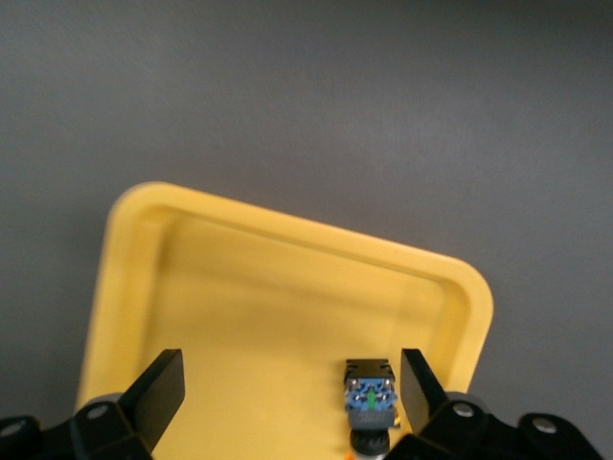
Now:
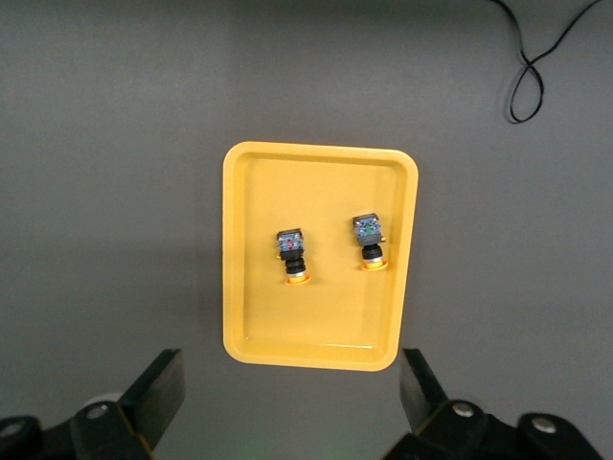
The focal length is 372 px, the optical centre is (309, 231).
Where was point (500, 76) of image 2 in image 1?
out of view
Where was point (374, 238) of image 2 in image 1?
[379, 418]
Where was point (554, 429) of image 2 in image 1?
on the gripper
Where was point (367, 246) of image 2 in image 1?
[363, 432]
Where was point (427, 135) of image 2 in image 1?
[517, 237]
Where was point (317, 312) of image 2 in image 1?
out of view
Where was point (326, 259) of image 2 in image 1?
[282, 422]
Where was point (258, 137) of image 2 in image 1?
[195, 177]
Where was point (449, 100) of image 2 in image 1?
[573, 180]
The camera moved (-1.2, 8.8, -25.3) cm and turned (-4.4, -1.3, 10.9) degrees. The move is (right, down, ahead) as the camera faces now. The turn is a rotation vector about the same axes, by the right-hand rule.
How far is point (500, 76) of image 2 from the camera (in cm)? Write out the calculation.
Match in image 1: out of view, so can't triangulate
Depth ≈ 49.0 cm
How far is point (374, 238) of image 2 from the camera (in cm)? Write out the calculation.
Match in image 1: (379, 418)
Lens distortion: small
With the camera's turn undone = (379, 418) rotated by (4.4, 1.3, -10.9) degrees = (416, 368)
Disparity in y = 368 − 238 = 130 px
Pixels from centre = 368 − 231 = 137 px
Depth = (focal length × move down − pixels from centre × move ahead) / disparity = (372 × 8.8 − 137 × (-25.3)) / 130 = (3273.6 − (-3466.1)) / 130 = 6739.7 / 130 = 51.8 cm
